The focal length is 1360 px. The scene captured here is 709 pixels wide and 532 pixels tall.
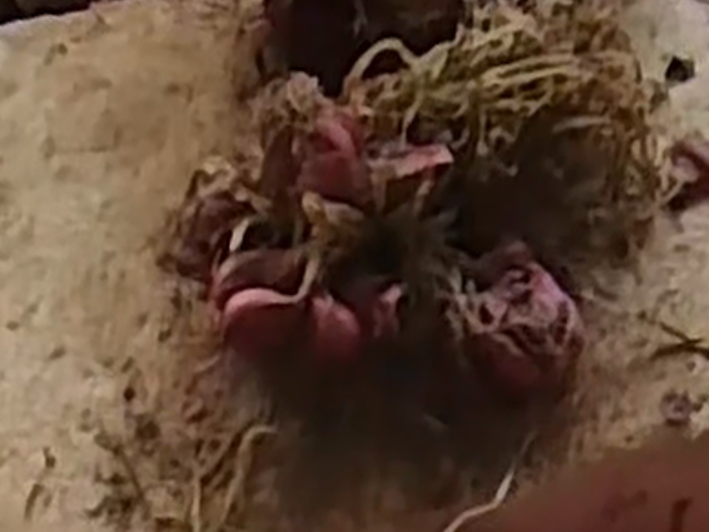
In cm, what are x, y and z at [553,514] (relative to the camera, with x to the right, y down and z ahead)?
(9.3, 11.6, 62.7)

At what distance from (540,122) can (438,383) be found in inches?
5.20

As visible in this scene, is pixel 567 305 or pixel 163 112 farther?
pixel 163 112

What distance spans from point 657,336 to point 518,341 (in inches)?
3.51

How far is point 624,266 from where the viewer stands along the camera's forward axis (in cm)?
67.2

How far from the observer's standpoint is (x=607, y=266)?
2.204 feet

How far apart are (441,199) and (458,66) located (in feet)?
0.207

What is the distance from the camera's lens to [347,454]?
2.014ft

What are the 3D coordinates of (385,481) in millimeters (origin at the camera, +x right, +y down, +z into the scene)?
(14, 98, 617)

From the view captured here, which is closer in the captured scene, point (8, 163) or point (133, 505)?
point (133, 505)

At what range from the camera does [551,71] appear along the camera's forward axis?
2.108ft

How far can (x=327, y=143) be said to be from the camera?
1.985 feet

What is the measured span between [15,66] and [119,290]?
0.188 metres

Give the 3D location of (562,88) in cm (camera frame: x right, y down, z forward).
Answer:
(9.8, -8.3, 64.1)

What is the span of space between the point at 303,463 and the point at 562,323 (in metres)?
0.134

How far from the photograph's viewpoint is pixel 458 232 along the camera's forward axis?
2.089 ft

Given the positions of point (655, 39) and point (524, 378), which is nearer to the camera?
point (524, 378)

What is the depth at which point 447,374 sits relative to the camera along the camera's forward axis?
601mm

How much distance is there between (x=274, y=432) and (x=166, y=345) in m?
0.087

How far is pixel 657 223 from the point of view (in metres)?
0.687

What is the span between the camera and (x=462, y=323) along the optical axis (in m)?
0.598
